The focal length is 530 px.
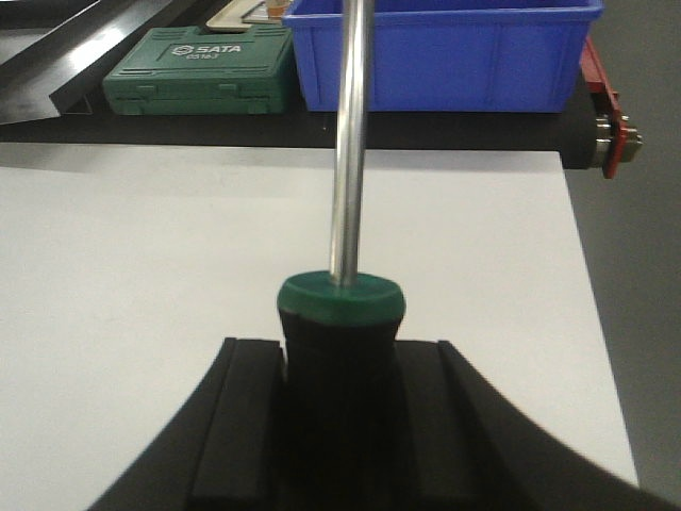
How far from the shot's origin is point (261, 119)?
976 millimetres

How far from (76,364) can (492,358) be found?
48.2 cm

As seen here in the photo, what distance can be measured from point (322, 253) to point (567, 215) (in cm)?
35.0

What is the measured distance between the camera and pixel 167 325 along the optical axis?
2.172 feet

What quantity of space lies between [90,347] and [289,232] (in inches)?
11.82

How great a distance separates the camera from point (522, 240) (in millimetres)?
724

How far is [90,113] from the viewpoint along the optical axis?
102.5 cm

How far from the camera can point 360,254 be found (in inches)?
28.61

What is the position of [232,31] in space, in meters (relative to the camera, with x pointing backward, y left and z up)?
(-1.303, 0.261, 0.509)

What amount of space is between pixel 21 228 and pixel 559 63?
0.884 m

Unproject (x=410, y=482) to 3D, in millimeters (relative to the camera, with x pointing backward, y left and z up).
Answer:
(-76, -10, -35)

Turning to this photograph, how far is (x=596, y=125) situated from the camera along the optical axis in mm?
871

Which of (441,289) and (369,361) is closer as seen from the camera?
(369,361)

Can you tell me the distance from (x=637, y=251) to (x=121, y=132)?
1520mm

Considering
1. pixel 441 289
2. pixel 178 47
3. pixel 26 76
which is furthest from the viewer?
pixel 26 76

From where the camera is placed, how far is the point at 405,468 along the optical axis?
80 millimetres

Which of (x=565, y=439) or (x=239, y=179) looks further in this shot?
(x=239, y=179)

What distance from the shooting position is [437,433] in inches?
3.31

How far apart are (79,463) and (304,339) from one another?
550 millimetres

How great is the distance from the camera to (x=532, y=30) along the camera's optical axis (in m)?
0.795

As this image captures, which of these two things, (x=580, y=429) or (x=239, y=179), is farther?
(x=239, y=179)

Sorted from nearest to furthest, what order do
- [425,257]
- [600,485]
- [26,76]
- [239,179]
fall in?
[600,485] < [425,257] < [239,179] < [26,76]

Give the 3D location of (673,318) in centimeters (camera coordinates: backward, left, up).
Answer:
(-152.7, -96.1, -23.3)
